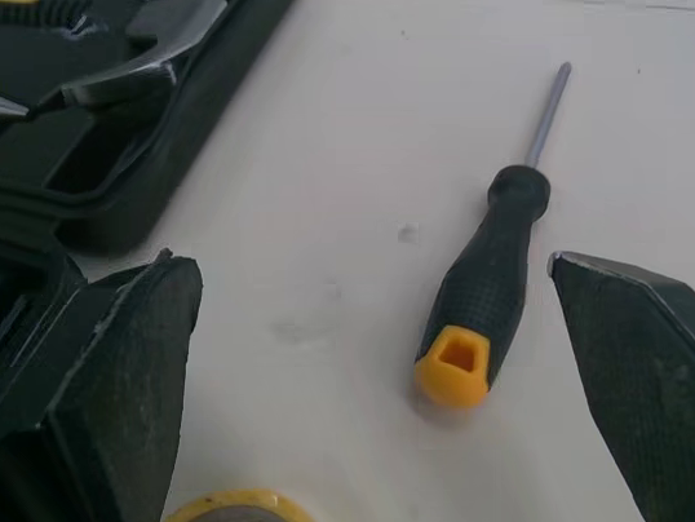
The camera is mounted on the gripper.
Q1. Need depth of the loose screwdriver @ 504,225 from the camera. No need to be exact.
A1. 0.17 m.

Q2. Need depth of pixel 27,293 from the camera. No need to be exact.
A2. 0.16 m.

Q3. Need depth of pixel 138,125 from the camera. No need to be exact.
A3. 0.20 m.

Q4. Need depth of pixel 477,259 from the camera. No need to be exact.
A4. 0.16 m.

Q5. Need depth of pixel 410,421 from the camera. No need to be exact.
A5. 0.15 m.

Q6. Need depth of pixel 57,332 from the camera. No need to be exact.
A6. 0.06 m.

